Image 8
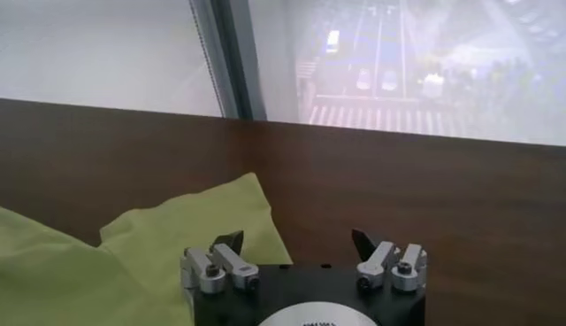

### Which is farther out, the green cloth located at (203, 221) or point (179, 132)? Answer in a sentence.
Point (179, 132) is more distant.

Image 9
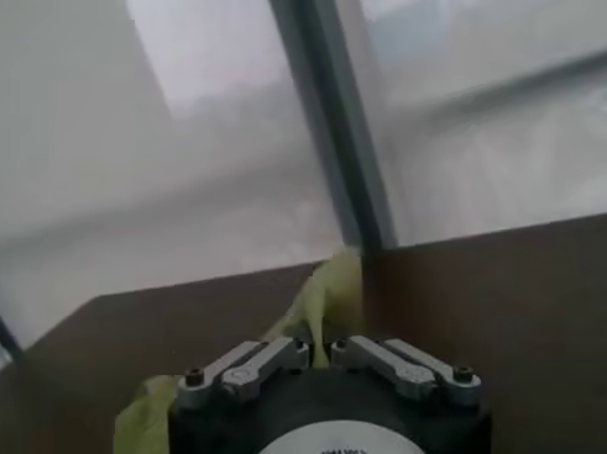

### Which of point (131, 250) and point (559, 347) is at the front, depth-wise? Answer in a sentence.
Point (559, 347) is closest.

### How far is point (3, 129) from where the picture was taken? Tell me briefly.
About 848 mm.

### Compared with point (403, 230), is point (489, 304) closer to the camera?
yes

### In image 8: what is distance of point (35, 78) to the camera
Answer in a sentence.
It's 677 mm away.

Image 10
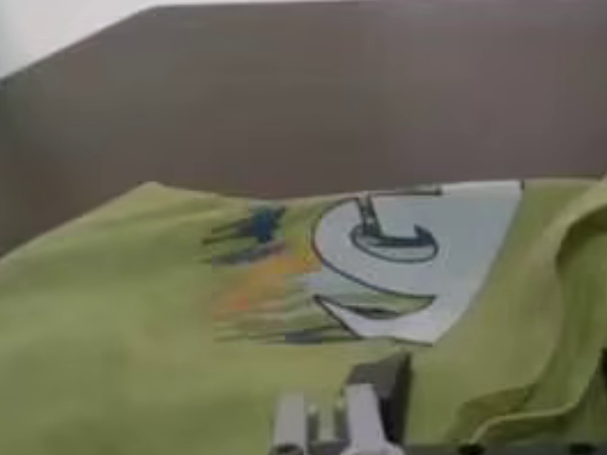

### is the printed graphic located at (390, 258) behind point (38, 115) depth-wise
no

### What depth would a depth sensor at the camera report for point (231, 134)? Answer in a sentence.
Its depth is about 521 mm.

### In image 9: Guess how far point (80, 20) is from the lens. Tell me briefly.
Estimated at 723 mm.

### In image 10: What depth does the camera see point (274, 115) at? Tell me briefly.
529 mm or so.

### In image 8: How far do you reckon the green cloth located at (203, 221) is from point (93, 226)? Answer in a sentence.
They're about 121 mm apart.

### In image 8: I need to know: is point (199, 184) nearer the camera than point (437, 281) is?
no

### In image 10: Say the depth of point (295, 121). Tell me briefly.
About 515 mm from the camera.

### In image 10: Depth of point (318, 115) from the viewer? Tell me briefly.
Looks like 508 mm.

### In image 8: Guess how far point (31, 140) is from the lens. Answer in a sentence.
It's 433 mm away.

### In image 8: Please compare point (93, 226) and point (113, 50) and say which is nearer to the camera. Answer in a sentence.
It looks like point (93, 226) is nearer.

